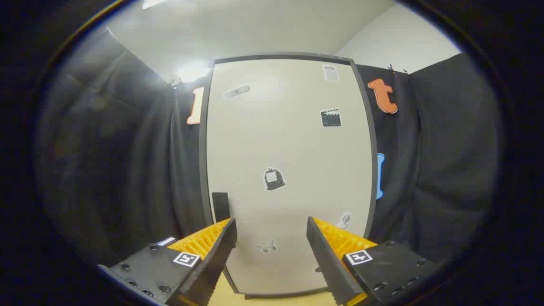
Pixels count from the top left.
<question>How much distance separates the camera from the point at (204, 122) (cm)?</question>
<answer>29.8 cm.</answer>
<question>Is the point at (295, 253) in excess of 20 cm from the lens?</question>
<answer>Yes.</answer>
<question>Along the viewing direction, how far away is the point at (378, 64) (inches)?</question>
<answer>34.2 in.</answer>
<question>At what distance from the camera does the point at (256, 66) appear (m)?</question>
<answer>0.318 m.</answer>
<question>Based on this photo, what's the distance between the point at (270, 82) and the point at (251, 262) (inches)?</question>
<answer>17.8 in.</answer>
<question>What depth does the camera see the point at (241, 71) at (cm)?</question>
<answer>31.6 cm.</answer>
